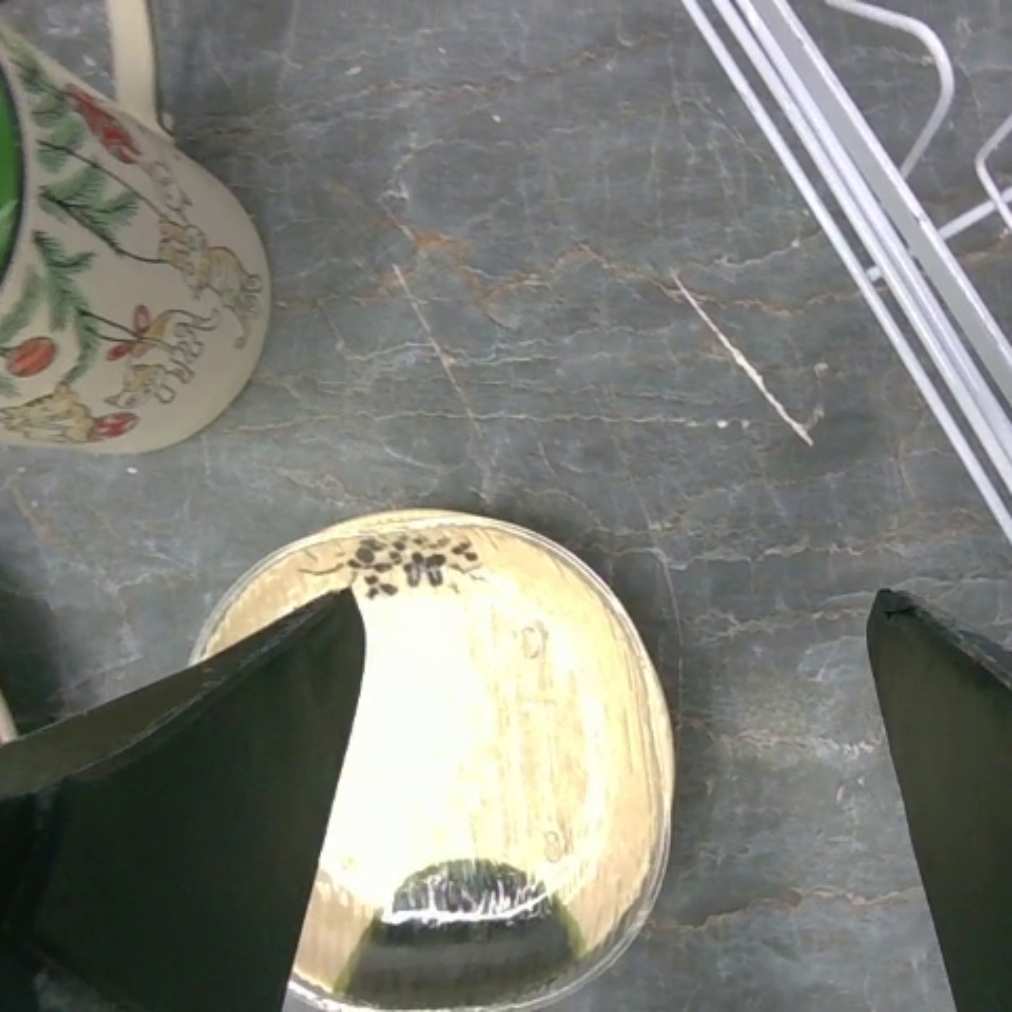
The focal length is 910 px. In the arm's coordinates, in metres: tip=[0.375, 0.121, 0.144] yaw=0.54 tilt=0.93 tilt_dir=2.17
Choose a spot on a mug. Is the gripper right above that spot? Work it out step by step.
Mug: pixel (5, 264)
Where the gripper would land: (654, 582)
Offset right in the picture: about -0.129 m
Offset up in the picture: about 0.069 m
Picture right, in the arm's axes = (cos(yaw), sin(yaw)) = (cos(0.54), sin(0.54)) = (0.858, 0.514)
Picture up, in the arm's axes = (-sin(yaw), cos(yaw)) = (-0.514, 0.858)
Move = offset right * picture right + offset up * picture up = -0.129 * (0.858, 0.514) + 0.069 * (-0.514, 0.858) = (-0.146, -0.007) m
Goal = tip + move = (0.375, 0.121) + (-0.146, -0.007) = (0.229, 0.114) m
Length of the move = sqrt((-0.146)^2 + (-0.007)^2) = 0.146 m
Lined up (within 0.02 m)? 0.146 >= 0.02, so no
